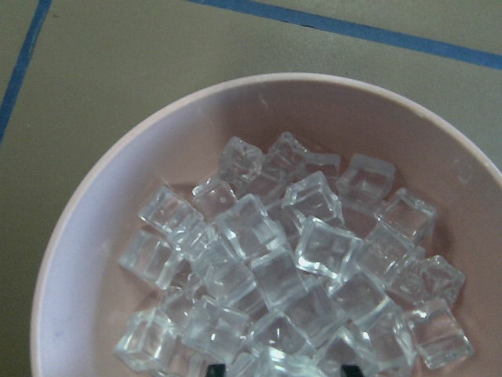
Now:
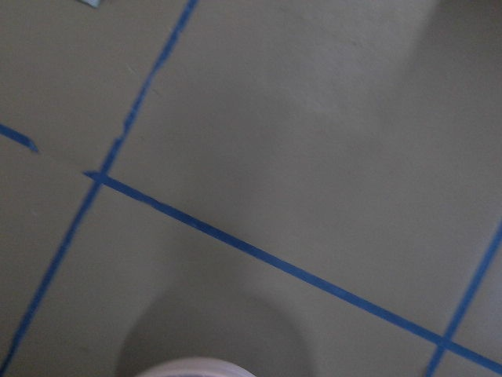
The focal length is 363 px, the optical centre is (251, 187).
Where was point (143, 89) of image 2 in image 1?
out of view
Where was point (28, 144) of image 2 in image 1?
out of view
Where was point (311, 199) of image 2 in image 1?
out of view
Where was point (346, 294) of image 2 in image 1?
[446, 46]
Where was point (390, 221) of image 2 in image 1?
out of view
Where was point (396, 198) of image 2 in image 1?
out of view
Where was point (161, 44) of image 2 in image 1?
out of view
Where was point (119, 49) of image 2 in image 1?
out of view
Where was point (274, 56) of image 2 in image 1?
out of view
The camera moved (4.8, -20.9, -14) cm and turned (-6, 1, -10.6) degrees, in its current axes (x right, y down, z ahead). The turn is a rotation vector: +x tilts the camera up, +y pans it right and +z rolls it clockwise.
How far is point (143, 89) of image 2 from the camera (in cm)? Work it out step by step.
Match in image 1: out of view, so can't triangulate
Depth by eye: about 38.5 cm
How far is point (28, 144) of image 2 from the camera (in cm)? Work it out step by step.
Match in image 1: out of view, so can't triangulate
Depth by eye: about 38.7 cm
